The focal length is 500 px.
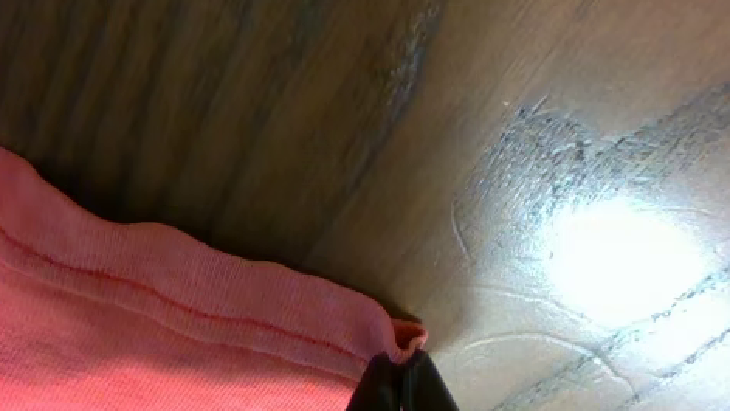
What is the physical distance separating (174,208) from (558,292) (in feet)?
0.231

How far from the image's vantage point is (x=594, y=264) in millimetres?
89

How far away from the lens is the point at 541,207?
0.085 m

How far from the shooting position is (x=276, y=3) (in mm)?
75

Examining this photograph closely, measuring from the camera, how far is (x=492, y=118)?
0.079 m

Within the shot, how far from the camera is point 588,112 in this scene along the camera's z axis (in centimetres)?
7.8

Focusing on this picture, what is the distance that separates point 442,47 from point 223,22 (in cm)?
3.3

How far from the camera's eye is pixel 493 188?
0.275ft

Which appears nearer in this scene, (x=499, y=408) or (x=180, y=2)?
(x=180, y=2)

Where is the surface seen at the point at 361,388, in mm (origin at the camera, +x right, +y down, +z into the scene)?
(0, 28, 78)

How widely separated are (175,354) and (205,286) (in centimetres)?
1.5

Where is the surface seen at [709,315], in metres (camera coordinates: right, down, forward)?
(0.066, 0.021, 0.092)

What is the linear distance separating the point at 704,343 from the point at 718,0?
0.064 m

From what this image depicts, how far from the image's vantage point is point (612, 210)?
0.277 ft

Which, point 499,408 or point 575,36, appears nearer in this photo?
point 575,36

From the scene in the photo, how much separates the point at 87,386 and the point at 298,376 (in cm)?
4.0

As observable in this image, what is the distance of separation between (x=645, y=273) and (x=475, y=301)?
0.104 feet

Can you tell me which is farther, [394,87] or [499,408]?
[499,408]

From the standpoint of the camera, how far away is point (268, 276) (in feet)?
0.296

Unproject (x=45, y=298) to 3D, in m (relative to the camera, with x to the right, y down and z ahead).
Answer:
(-0.055, 0.016, 0.091)

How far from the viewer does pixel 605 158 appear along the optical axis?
0.081 meters
